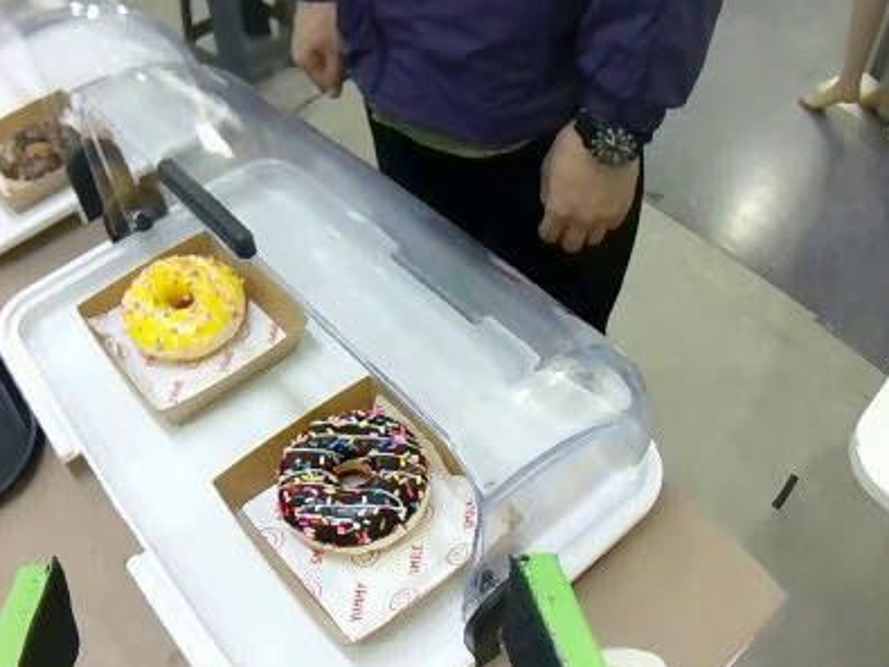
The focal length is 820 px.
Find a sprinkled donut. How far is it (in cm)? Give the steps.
Pixel: (352, 472)
Endpoints: (276, 498), (426, 468)
Apparent span = √((426 - 276)² + (498 - 468)²) = 153 px
Actual span ≈ 9.3 cm
Distance = focal length · actual span / apparent span = 820 · 9.3 / 153 = 49.8 cm
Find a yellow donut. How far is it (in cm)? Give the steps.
Pixel: (183, 303)
Endpoints: (122, 307), (244, 307)
Apparent span = 244 - 122 = 122 px
Actual span ≈ 9.5 cm
Distance = focal length · actual span / apparent span = 820 · 9.5 / 122 = 63.9 cm
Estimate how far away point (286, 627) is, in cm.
46.2
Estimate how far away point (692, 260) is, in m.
1.761
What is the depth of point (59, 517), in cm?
53.5
